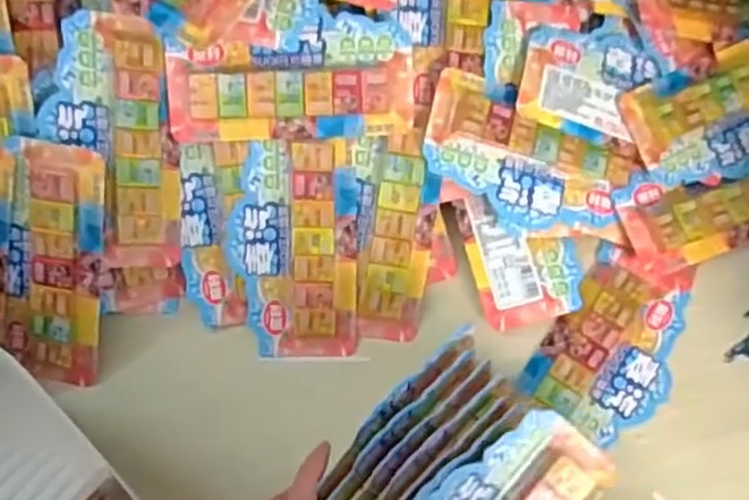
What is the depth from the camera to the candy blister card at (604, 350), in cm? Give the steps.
Edges: (688, 272), (580, 430)
Actual size across the view: about 12.1 cm
Size in pixels = sqrt((688 - 580)^2 + (430 - 272)^2) = 191 px
Focal length: about 730 px
Distance from the camera = focal length * actual size / size in pixels = 730 * 12.1 / 191 = 46.2 cm
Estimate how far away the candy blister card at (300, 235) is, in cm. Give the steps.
Edges: (293, 140), (290, 358)
Actual size across the view: about 13.6 cm
Size in pixels = sqrt((293 - 290)^2 + (358 - 140)^2) = 218 px
Distance from the camera = focal length * actual size / size in pixels = 730 * 13.6 / 218 = 45.5 cm
